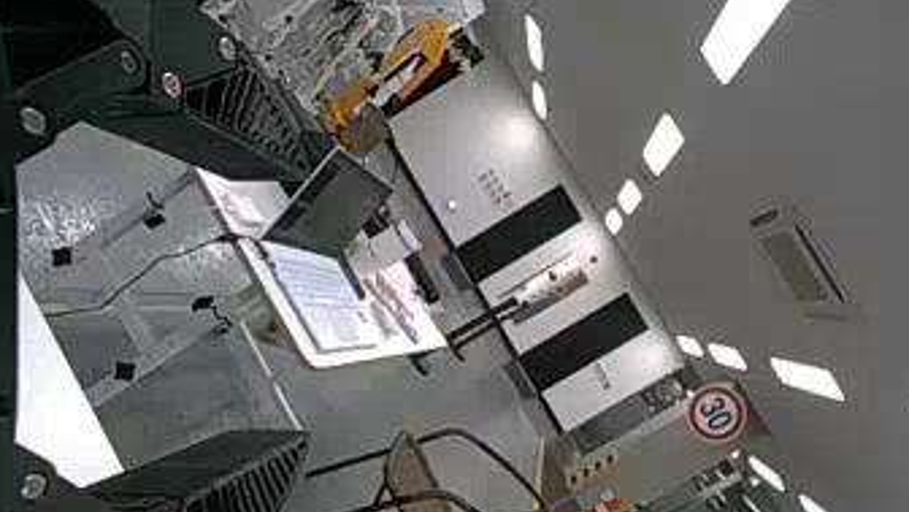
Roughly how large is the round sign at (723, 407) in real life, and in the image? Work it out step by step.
True span ~ 44.9 cm
Endpoints: (697, 433), (738, 393)
Span in the image = sqrt((738 - 697)**2 + (433 - 393)**2) = 57 px
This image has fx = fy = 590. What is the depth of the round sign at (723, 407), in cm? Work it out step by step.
Depth = focal length * true span / span in the image = 590 * 44.9 / 57 = 464.8 cm
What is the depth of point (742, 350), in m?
6.426
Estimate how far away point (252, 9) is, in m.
4.685
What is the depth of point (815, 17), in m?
2.613
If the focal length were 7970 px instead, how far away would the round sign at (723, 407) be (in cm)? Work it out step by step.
Depth = focal length * true span / span in the image = 7970 * 44.9 / 57 = 6278.1 cm
